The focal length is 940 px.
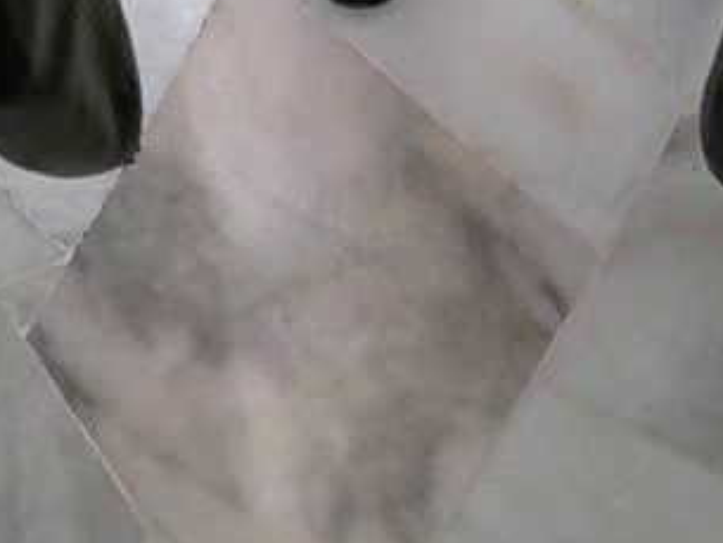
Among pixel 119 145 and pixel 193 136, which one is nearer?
pixel 119 145

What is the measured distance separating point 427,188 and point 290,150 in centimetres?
9.3

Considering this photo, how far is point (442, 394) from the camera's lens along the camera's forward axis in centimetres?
63.5

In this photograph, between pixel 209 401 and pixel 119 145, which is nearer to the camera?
pixel 119 145

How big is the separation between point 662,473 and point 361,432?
0.683ft

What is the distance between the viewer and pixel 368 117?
0.614 metres

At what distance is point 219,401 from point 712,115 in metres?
0.552

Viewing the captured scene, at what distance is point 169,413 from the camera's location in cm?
63.0

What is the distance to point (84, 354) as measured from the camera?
624 mm

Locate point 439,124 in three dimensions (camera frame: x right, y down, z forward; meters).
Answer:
(0.051, -0.097, 0.616)

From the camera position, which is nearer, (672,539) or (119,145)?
(119,145)

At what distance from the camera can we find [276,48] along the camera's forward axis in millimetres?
607

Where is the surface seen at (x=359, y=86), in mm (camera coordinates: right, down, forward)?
(-2, -121, 612)

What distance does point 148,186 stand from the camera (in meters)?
0.614

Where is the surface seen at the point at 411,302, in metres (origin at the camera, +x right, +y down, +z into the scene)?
(0.033, 0.019, 0.628)

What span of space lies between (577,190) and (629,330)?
101 millimetres

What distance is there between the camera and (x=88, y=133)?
9.2cm

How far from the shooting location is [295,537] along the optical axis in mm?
641

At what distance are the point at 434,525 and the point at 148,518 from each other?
0.189 m

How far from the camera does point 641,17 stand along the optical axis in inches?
24.03

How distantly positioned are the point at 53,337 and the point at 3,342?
1.23 inches
